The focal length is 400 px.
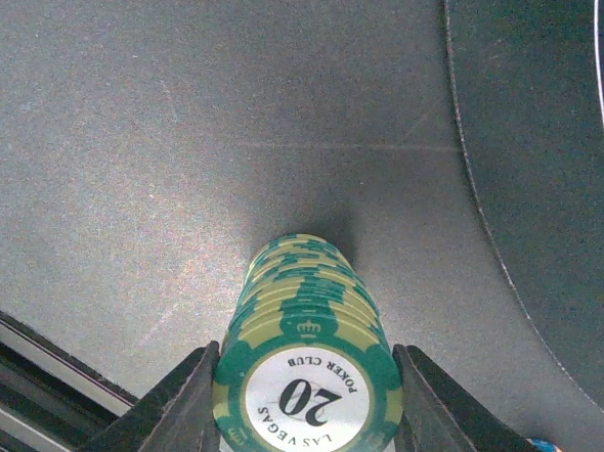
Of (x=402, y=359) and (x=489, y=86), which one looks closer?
(x=402, y=359)

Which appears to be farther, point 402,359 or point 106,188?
point 106,188

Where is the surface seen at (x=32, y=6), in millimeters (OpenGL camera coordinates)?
(-86, 70, -125)

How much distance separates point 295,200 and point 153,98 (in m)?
0.059

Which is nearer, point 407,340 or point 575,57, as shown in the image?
point 575,57

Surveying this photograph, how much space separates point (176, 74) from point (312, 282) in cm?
8.5

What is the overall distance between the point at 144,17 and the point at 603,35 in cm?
14.5

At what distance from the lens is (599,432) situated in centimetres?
16.6

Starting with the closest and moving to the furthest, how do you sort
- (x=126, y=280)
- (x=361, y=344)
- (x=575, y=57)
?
(x=361, y=344) < (x=575, y=57) < (x=126, y=280)

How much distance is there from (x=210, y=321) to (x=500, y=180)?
117 millimetres

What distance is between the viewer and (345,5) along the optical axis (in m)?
0.125

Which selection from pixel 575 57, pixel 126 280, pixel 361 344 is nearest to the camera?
pixel 361 344

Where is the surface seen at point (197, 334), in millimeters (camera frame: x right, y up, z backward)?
(-41, -42, -155)

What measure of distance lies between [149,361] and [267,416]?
0.307 ft

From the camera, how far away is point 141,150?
5.37 inches

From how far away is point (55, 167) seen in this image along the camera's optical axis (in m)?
0.138

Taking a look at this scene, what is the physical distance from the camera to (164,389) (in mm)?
68

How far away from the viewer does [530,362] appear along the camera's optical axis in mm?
157

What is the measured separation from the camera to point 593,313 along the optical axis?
0.493ft

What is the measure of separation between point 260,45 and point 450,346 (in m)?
0.129

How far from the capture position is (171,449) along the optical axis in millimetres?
62

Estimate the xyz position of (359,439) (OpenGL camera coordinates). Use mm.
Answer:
(12, -45, -83)

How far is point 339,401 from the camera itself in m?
0.081
